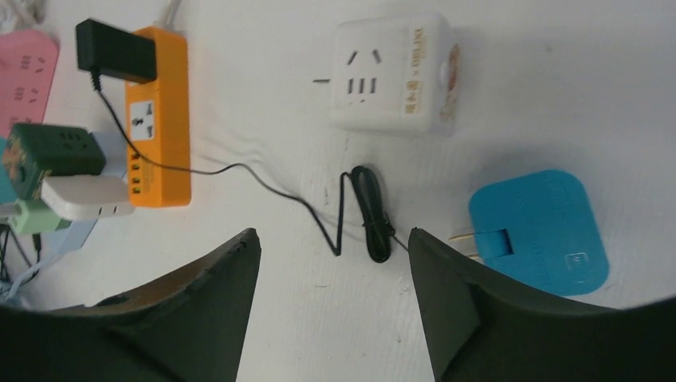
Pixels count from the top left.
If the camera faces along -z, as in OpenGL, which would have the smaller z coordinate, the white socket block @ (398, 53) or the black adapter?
the black adapter
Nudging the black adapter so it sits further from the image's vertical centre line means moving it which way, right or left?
left
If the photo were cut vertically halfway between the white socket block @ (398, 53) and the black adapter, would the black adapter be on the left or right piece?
left
